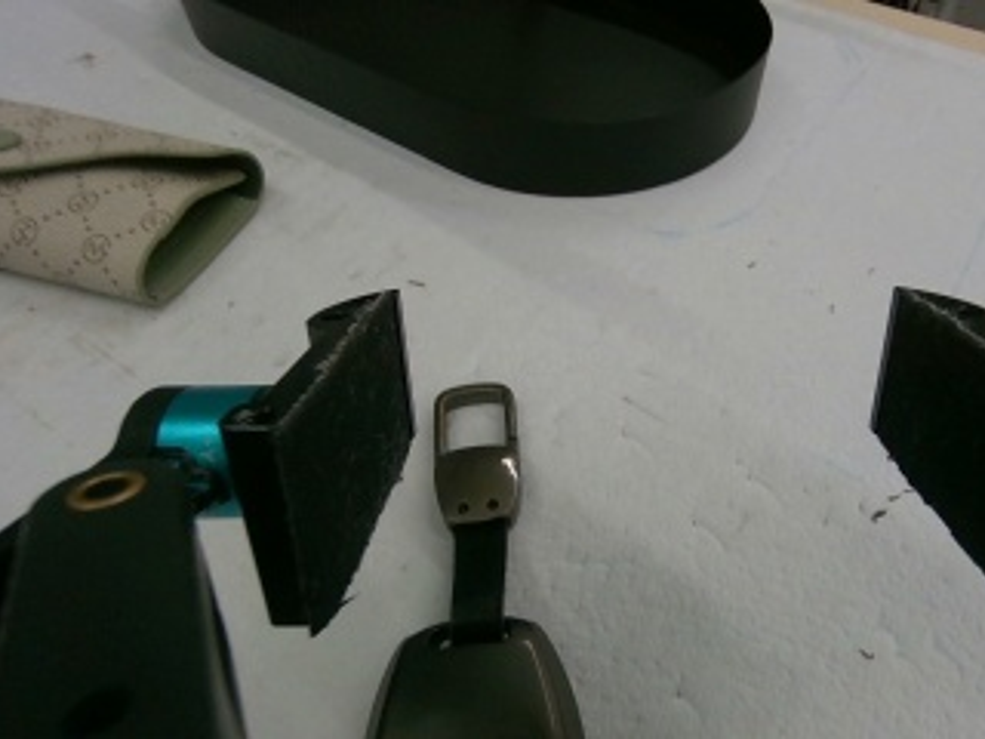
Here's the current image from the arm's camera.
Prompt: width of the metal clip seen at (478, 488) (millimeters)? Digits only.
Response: 20

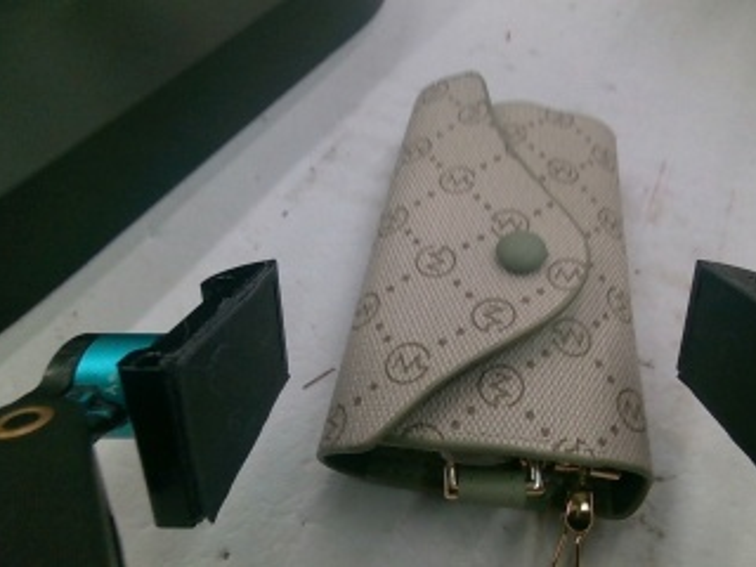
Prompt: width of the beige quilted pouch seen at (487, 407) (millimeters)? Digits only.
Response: 59

